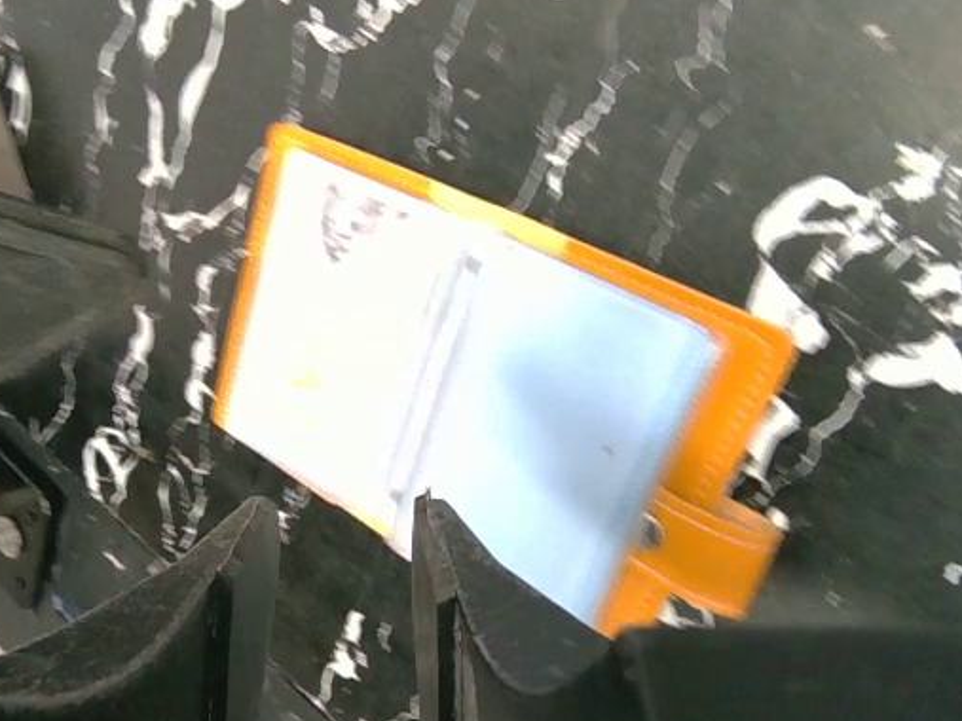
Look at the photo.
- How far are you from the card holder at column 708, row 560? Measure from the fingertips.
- 9 cm.
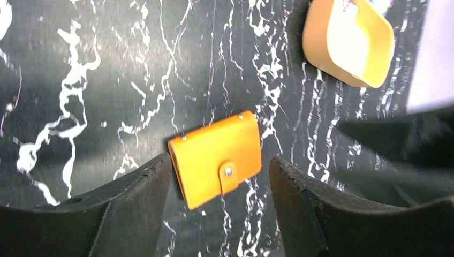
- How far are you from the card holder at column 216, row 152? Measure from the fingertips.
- 9 cm.
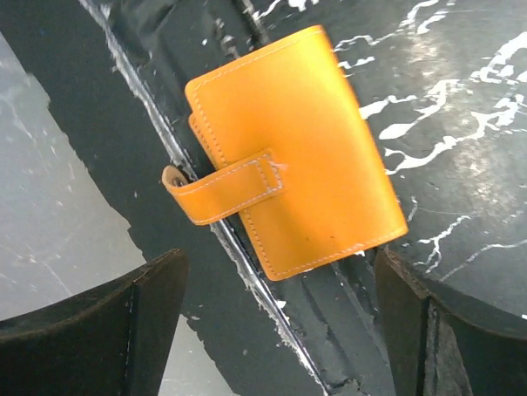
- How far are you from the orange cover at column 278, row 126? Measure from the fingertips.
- 6 cm.
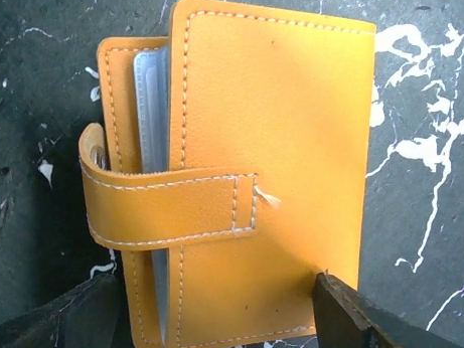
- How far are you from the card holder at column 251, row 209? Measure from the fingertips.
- 3 cm.
